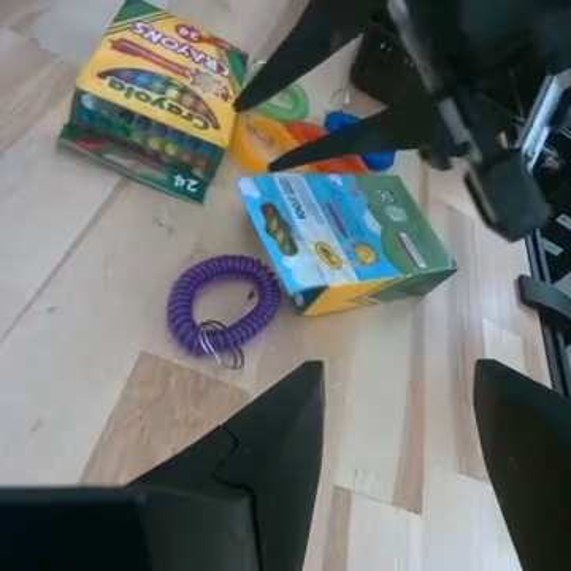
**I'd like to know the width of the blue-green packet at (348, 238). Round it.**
Close to 0.07 meters.

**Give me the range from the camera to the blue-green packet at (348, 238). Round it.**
That's 0.26 meters.

